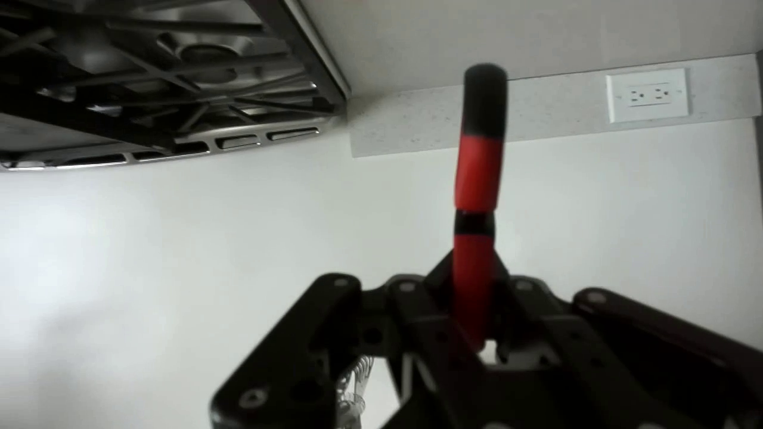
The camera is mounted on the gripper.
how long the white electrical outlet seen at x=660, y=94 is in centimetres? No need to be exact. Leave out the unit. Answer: 13
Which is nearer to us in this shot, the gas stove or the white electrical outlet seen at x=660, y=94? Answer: gas stove
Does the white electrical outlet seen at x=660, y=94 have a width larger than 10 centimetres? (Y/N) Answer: N
